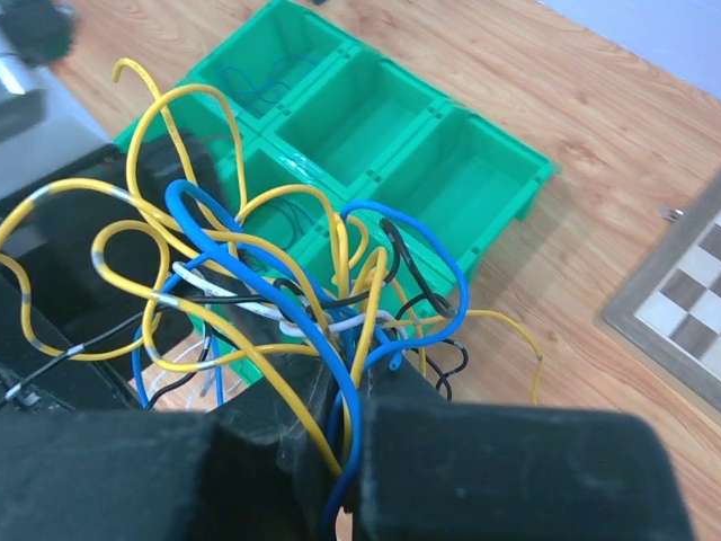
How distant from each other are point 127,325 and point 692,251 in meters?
0.475

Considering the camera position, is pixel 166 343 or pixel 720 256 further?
pixel 720 256

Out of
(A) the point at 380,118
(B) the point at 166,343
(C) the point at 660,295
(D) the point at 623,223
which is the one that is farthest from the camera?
(A) the point at 380,118

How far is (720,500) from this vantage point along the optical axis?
39.1cm

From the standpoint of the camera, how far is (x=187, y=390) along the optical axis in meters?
0.477

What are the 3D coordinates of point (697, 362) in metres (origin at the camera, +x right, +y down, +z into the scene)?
(0.291, 0.079, 0.408)

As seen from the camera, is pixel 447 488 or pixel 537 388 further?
pixel 537 388

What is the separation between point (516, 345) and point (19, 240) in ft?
1.329

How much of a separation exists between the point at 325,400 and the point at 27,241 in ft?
0.398

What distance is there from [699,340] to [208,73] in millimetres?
545

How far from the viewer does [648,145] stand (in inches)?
20.06

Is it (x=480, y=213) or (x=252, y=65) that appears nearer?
(x=480, y=213)

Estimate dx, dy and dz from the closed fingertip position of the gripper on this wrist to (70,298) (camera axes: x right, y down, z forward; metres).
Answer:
(-0.099, -0.007, 0.022)

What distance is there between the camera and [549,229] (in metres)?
0.491

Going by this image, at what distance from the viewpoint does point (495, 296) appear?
1.555ft

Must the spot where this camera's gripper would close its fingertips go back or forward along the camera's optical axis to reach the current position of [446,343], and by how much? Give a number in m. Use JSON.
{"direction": "forward", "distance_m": 0.314}

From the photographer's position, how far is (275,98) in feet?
1.926

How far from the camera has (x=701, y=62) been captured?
1.652 ft

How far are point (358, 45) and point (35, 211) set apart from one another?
425 mm

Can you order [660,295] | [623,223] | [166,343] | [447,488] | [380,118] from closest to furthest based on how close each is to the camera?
[447,488]
[166,343]
[660,295]
[623,223]
[380,118]

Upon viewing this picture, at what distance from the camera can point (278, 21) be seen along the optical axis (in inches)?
21.73

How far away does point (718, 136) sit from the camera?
50.4cm

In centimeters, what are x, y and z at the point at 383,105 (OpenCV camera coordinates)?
(2.7, -19.2, 56.0)

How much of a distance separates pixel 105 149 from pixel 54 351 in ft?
0.245

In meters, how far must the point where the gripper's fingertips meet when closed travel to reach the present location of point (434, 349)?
0.328

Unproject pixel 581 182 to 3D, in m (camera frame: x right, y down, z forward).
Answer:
(0.234, -0.094, 0.505)

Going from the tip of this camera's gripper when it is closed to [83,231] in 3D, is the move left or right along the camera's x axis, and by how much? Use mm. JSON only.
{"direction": "left", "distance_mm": 89}
